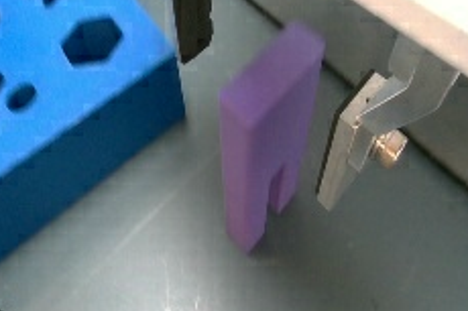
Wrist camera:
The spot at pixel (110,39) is 34mm above the table.
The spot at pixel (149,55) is 50mm above the table.
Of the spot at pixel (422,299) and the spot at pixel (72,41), the spot at pixel (422,299) is lower.
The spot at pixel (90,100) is 50mm above the table.
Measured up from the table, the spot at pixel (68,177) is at 20mm.
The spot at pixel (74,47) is 40mm above the table.
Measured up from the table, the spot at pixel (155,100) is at 28mm.
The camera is 198mm above the table.
